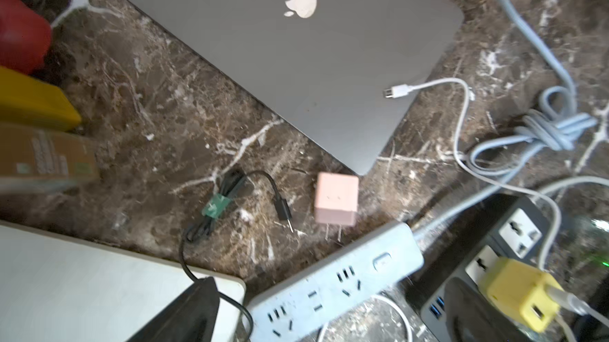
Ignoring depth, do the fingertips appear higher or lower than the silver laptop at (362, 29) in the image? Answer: Lower.
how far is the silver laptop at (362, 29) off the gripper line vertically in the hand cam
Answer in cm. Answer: Up 9.2 centimeters.
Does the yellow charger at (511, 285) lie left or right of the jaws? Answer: Right.
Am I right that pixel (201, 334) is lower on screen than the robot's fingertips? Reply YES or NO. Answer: YES.
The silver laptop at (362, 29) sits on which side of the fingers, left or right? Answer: Right.
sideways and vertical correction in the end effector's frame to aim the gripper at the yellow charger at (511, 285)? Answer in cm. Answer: Right 15.7 centimeters, down 9.1 centimeters.
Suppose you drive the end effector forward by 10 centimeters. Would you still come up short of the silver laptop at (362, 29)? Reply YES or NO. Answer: YES.
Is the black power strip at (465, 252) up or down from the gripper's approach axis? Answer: Down.
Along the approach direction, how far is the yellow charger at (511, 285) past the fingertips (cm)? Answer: 6.8 centimeters.
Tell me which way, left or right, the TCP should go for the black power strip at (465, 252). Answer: Right.
